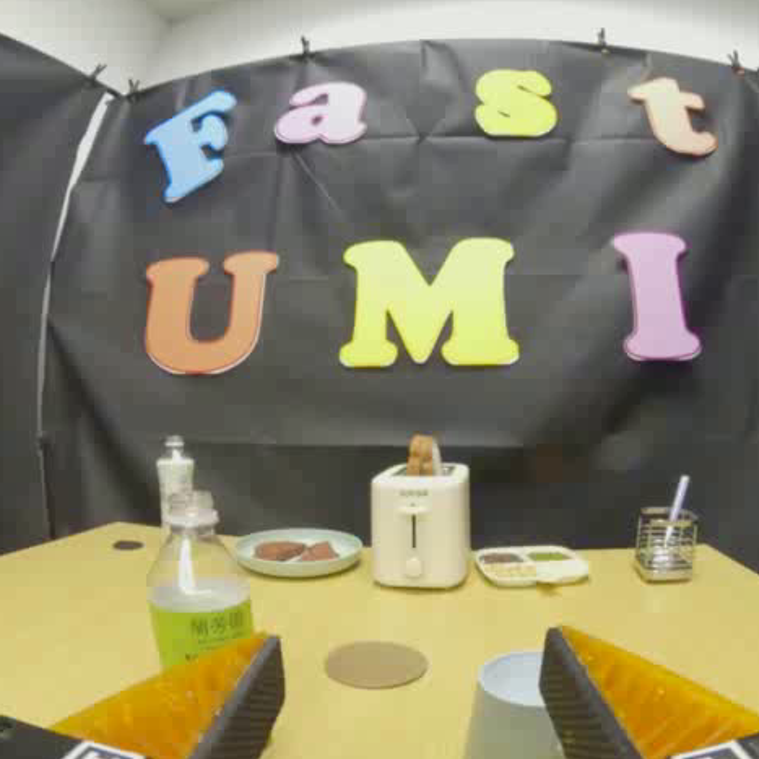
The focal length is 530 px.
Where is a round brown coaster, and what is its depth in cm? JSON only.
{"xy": [374, 663], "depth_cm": 43.6}
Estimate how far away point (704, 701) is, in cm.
9.1
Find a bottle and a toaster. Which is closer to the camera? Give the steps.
Bottle: at (197, 582), depth ≈ 25.8 cm
Toaster: at (421, 524), depth ≈ 66.2 cm
Compare the depths: 25.8 < 66.2
Closer: bottle
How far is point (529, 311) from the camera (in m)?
0.951
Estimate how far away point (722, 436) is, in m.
0.911
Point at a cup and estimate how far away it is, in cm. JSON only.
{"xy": [514, 725], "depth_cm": 23.6}
